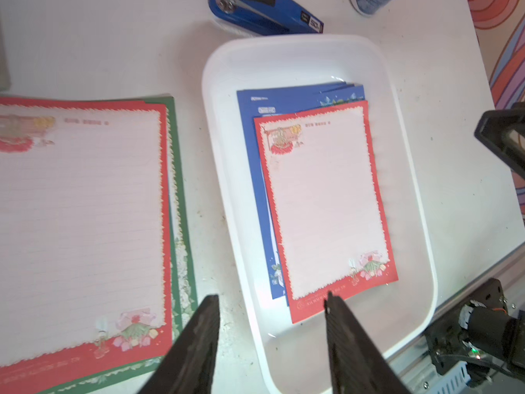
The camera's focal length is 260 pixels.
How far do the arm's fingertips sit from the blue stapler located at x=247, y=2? My estimate: 31.5 cm.
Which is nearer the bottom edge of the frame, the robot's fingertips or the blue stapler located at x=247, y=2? The robot's fingertips are closer to the bottom edge than the blue stapler located at x=247, y=2.
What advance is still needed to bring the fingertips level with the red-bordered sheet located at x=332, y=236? Looks like 21.6 cm.
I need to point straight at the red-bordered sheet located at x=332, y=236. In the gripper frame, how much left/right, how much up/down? Go 8.6 cm right and 15.8 cm down.
